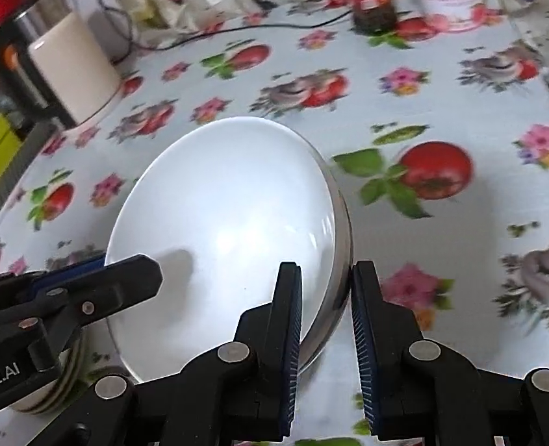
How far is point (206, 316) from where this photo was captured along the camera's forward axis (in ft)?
0.563

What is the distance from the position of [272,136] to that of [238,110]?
345 millimetres

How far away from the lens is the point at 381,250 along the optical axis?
30.0 centimetres

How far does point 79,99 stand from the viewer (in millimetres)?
575

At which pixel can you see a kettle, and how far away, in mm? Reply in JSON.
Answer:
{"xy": [60, 67], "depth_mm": 528}

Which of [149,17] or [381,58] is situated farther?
[149,17]

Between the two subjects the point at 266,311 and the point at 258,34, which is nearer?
the point at 266,311

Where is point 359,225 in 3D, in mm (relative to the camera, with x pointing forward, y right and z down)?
(321, 69, 3)

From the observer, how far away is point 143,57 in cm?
71.5

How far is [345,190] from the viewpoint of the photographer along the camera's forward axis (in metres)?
0.346

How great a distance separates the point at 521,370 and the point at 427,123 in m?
0.244

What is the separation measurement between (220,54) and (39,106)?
12.38 inches

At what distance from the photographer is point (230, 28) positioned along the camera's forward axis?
64.0cm

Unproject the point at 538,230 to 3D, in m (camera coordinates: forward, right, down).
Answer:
(0.252, 0.196, 0.012)

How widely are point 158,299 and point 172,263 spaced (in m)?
0.018

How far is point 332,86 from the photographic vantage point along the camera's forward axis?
0.441m

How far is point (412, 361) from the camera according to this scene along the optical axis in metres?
0.075

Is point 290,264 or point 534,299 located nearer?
point 290,264
